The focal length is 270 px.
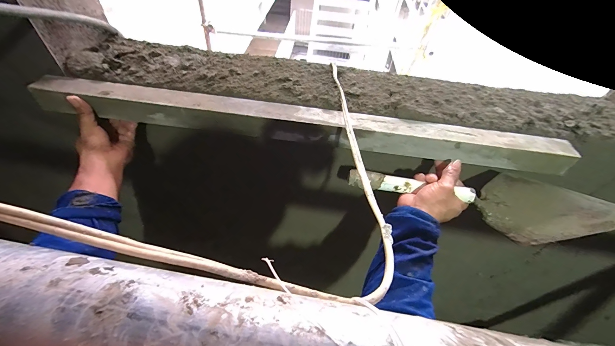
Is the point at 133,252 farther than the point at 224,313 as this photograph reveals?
Yes

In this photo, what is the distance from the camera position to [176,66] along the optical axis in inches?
19.17

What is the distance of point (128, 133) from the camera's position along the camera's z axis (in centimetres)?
48.3

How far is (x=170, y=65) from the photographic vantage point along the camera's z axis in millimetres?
486

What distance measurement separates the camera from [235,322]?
102 millimetres

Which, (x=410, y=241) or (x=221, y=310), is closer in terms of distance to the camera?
(x=221, y=310)

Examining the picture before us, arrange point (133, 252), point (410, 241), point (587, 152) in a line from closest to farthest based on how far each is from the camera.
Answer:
point (133, 252) < point (410, 241) < point (587, 152)

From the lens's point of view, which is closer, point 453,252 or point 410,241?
point 410,241

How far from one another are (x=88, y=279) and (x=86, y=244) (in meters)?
0.029

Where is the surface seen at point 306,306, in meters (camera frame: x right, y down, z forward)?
(0.000, 0.056, 0.112)

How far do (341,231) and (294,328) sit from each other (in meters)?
0.613

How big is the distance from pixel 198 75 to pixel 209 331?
1.522ft

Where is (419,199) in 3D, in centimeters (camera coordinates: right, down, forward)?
(16.4, 3.9, 38.9)

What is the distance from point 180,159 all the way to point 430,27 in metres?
2.326

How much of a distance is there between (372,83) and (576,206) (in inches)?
15.19

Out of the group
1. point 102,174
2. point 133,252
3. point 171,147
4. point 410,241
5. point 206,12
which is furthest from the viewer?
point 206,12

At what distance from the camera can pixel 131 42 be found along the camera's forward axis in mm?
524

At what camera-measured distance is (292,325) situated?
103 mm

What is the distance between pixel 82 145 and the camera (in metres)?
0.423

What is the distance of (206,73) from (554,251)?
99.0 cm

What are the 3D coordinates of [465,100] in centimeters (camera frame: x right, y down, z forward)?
(29.0, -13.4, 48.6)

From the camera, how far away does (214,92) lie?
0.458 metres

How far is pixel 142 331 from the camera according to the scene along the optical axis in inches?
3.85
